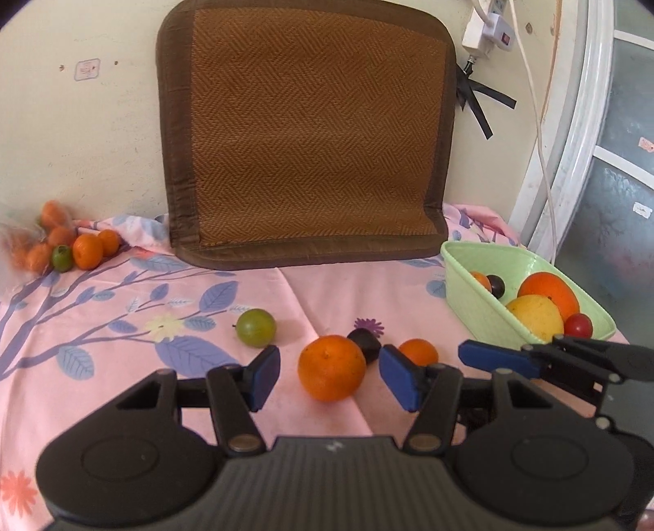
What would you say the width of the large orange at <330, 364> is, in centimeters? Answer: 4
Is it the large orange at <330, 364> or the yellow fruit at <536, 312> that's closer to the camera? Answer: large orange
